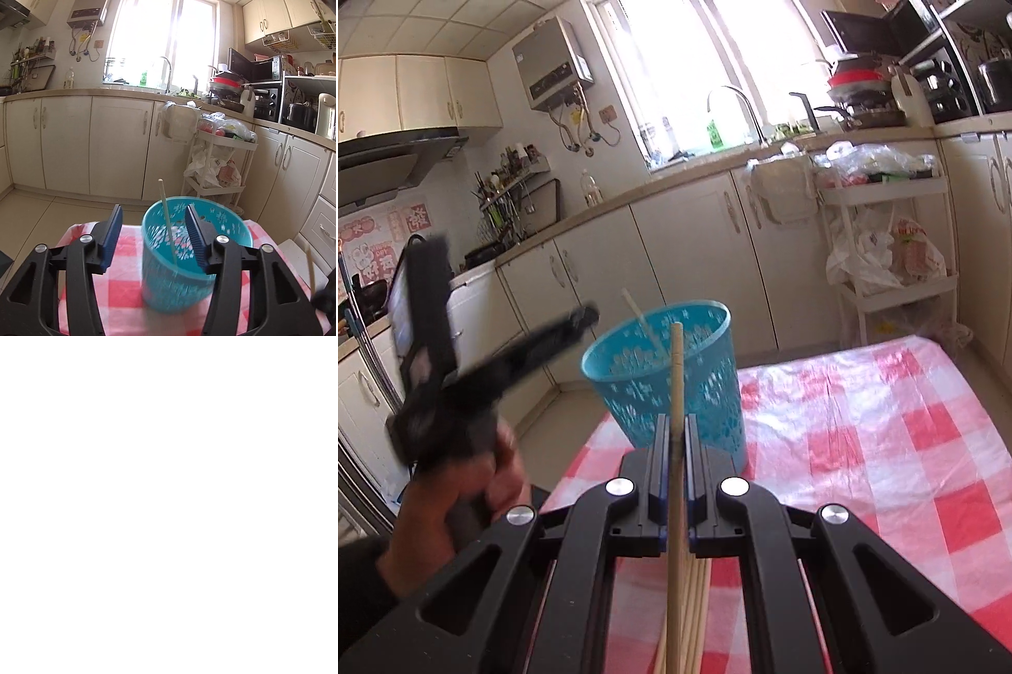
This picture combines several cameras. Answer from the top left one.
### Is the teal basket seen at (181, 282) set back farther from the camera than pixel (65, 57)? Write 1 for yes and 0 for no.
0

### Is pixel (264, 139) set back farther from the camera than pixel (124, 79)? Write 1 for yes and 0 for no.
0

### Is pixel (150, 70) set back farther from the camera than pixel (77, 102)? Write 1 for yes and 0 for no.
1

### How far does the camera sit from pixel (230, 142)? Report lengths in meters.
0.760 m.

